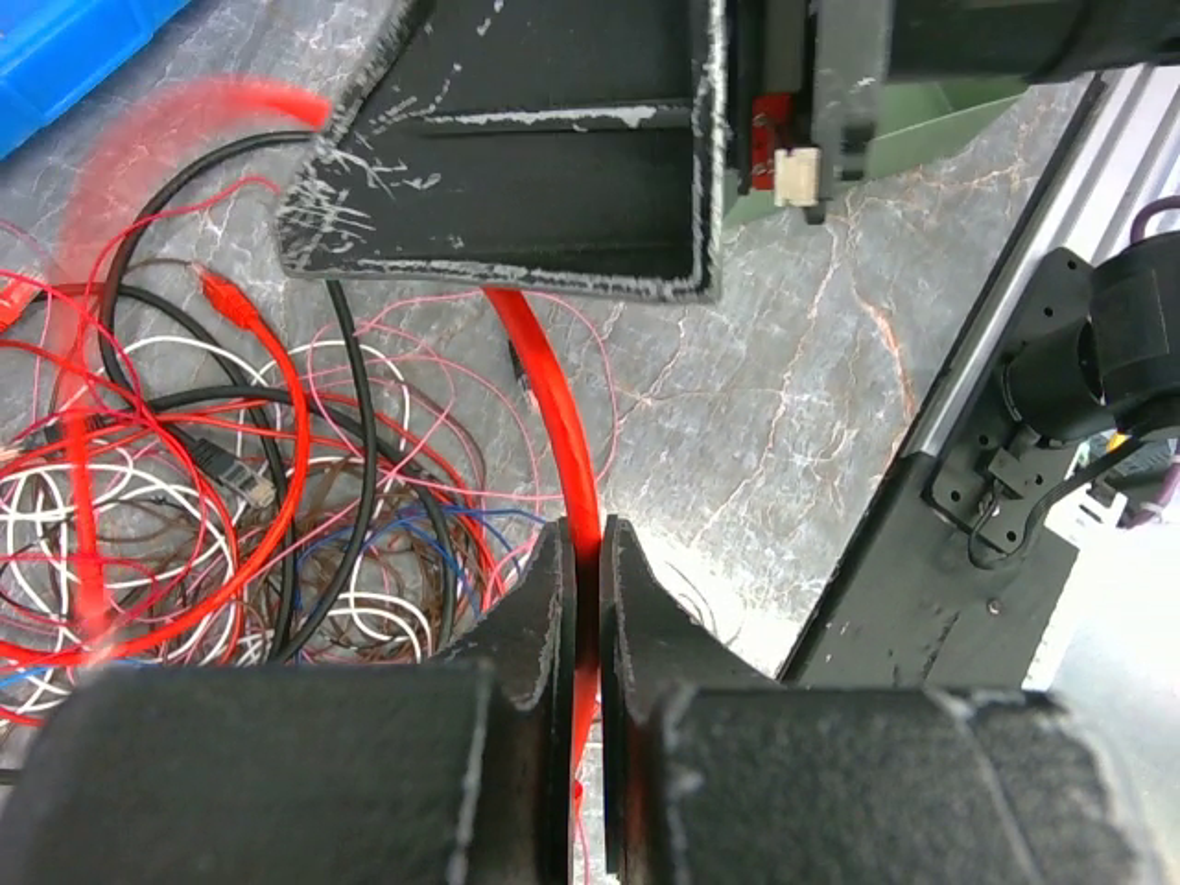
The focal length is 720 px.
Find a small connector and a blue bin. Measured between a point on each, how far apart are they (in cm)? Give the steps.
Small connector: pixel (214, 461), depth ≈ 32.0 cm
Blue bin: pixel (59, 45), depth ≈ 32.7 cm
Offset across the image ≈ 20.4 cm
Depth offset = 32.7 - 32.0 = 0.7 cm
Total distance = √(offset across the image² + depth offset²) = √(20.4² + 0.7²) = 20.4 cm
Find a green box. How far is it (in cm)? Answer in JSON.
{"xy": [948, 118], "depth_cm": 40.3}
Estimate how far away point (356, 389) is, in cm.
34.5
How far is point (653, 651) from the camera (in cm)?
8.0
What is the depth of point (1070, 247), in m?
0.465
